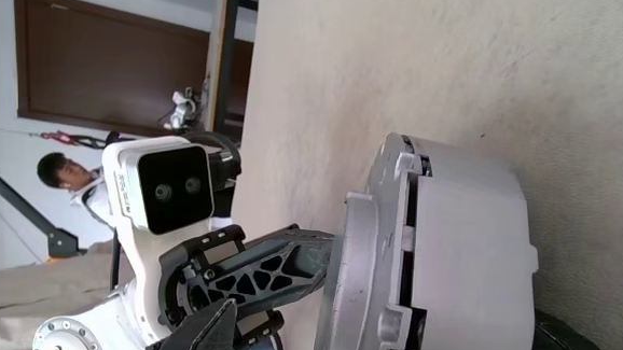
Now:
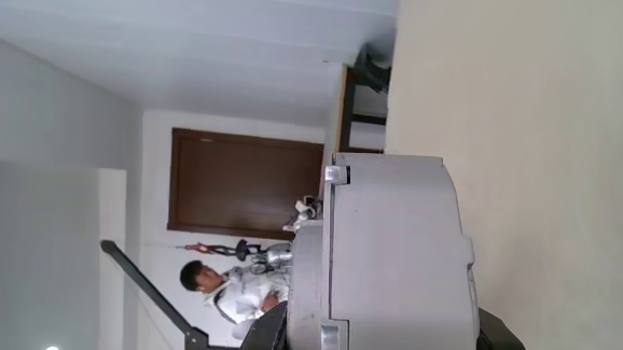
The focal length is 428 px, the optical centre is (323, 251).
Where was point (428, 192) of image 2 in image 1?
moved
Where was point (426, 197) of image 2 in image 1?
moved
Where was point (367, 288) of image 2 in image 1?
moved
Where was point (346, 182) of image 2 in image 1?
on the gripper
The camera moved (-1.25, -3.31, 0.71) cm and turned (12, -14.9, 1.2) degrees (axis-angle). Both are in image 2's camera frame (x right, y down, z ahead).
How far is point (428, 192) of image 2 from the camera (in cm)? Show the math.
Match in image 1: it moved, so can't triangulate
Estimated depth ≈ 8.3 cm
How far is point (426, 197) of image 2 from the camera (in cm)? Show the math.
Match in image 1: it moved, so can't triangulate
Estimated depth ≈ 8.2 cm
